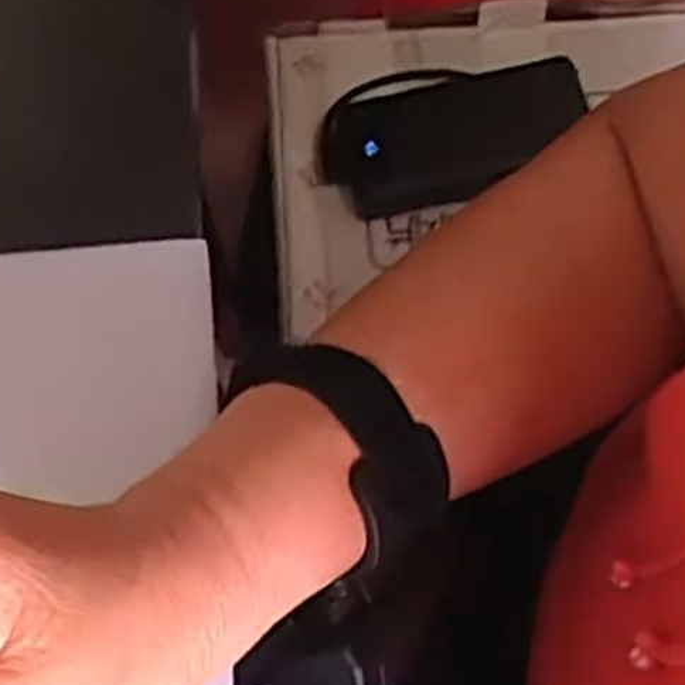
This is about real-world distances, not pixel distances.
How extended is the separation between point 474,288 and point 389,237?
0.349 m

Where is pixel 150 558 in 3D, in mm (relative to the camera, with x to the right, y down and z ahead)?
(-42, 48, 232)

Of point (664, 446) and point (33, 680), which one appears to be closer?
point (33, 680)

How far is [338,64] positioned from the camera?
2.333 feet

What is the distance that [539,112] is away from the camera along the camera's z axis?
0.679m

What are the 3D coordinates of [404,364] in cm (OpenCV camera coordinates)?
(1.8, 0.7, 30.1)

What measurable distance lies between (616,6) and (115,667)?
623 mm

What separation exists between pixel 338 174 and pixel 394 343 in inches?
14.84

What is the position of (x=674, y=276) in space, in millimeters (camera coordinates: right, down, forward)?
(112, -22, 353)

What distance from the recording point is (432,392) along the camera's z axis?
0.303 metres

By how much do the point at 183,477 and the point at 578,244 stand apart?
152 mm

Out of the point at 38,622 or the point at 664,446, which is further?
the point at 664,446

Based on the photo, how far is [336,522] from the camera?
0.900ft

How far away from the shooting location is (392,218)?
67.1cm

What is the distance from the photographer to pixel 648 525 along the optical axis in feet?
1.047

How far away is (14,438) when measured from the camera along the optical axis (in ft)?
1.050

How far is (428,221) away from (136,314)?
1.220ft

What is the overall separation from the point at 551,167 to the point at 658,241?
0.143 feet

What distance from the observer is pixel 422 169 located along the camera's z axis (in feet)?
2.201

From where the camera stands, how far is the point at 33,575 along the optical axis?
20.2 centimetres
